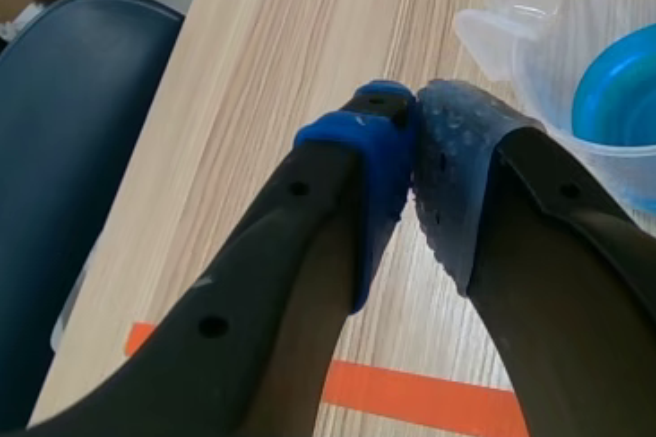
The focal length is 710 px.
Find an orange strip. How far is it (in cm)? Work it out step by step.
Location: (466, 409)
Endpoints: (425, 425), (434, 378)
Apparent span = √((434 − 425)² + (425 − 378)²) = 48 px
Actual span ≈ 2.0 cm
Depth = focal length × actual span / apparent span = 710 × 2.0 / 48 = 29.6 cm
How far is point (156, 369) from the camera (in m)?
0.06
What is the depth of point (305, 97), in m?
0.43
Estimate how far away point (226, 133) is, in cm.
45.8
